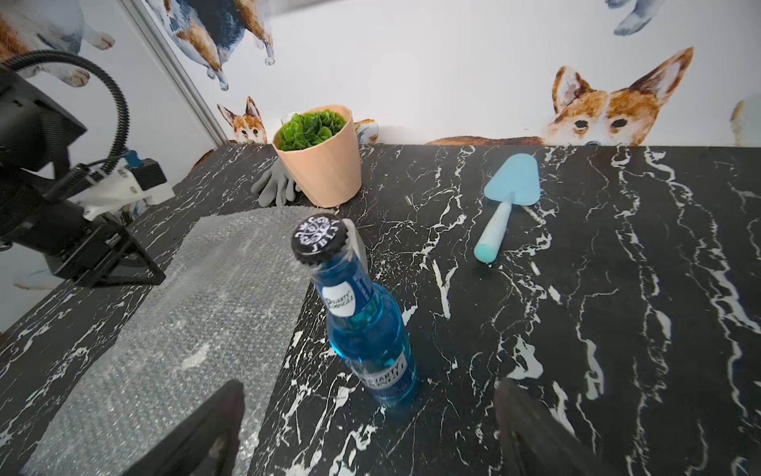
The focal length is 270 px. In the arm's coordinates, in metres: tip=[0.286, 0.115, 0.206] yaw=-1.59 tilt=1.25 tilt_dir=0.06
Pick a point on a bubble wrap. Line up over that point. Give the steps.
Bubble wrap: pixel (210, 329)
Where the gripper would land: (424, 470)
Gap right in the image ≈ -0.289 m
Gap up in the image ≈ 0.153 m
Image right, in the arm's axes = (cos(yaw), sin(yaw)) = (cos(-1.59), sin(-1.59)) = (-0.019, -1.000)
Image up, in the arm's axes = (-sin(yaw), cos(yaw)) = (1.000, -0.019)
Move = gap right * image right + gap up * image up = -0.289 * (-0.019, -1.000) + 0.153 * (1.000, -0.019) = (0.158, 0.286) m
New position = tip + move = (0.286, 0.115) + (0.158, 0.286) = (0.444, 0.401) m
Length of the move = sqrt(0.158^2 + 0.286^2) = 0.327 m
Lined up before moving (within 0.02 m)? 0.327 >= 0.02, so no
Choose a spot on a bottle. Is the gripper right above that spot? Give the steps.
Bottle: pixel (368, 336)
Where the gripper would land: (424, 470)
Gap right in the image ≈ -0.016 m
Gap up in the image ≈ 0.049 m
Image right, in the arm's axes = (cos(yaw), sin(yaw)) = (cos(-1.59), sin(-1.59)) = (-0.019, -1.000)
Image up, in the arm's axes = (-sin(yaw), cos(yaw)) = (1.000, -0.019)
Move = gap right * image right + gap up * image up = -0.016 * (-0.019, -1.000) + 0.049 * (1.000, -0.019) = (0.049, 0.015) m
New position = tip + move = (0.286, 0.115) + (0.049, 0.015) = (0.335, 0.130) m
Length of the move = sqrt(0.049^2 + 0.015^2) = 0.051 m
Lined up (within 0.02 m)? 0.051 >= 0.02, so no
